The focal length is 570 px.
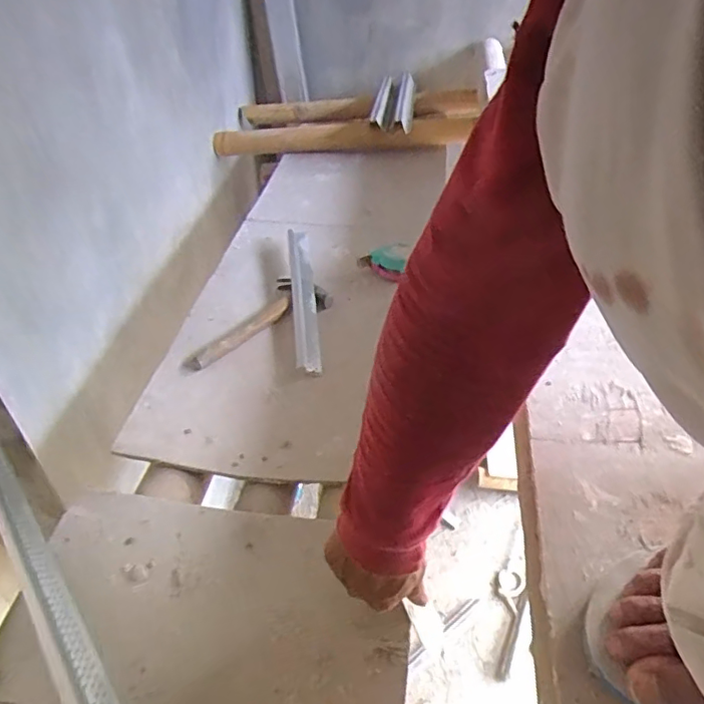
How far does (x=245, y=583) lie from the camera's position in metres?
0.615

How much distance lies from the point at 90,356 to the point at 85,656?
0.659m

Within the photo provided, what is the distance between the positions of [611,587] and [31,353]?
828 millimetres

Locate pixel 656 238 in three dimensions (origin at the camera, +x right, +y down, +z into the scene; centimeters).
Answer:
(6.2, -2.3, 11.5)

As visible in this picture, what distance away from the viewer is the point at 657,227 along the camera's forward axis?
0.114m

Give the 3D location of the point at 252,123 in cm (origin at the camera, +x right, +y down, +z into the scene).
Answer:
(-32.2, -73.6, 183.0)

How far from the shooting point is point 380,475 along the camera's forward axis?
1.371 ft

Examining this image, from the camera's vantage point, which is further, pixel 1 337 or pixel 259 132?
pixel 259 132

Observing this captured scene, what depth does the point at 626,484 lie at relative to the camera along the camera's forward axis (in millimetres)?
464

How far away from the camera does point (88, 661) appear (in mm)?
502

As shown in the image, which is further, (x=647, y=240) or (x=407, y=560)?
(x=407, y=560)

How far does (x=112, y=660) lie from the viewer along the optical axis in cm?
54.7

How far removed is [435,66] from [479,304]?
1.859 m

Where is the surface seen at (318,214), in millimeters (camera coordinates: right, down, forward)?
(-75, -310, 1275)

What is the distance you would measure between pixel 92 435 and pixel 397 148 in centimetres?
100.5

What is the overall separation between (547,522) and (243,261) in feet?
2.768

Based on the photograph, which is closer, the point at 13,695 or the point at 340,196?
the point at 13,695

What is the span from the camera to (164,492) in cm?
72.5

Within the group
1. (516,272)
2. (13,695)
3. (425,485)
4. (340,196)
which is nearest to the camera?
(516,272)

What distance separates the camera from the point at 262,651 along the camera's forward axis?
558 mm

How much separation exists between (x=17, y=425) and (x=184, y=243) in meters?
0.737

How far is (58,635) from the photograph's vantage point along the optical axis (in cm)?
53.1

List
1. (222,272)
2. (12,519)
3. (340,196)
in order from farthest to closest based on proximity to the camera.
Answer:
(340,196) → (222,272) → (12,519)
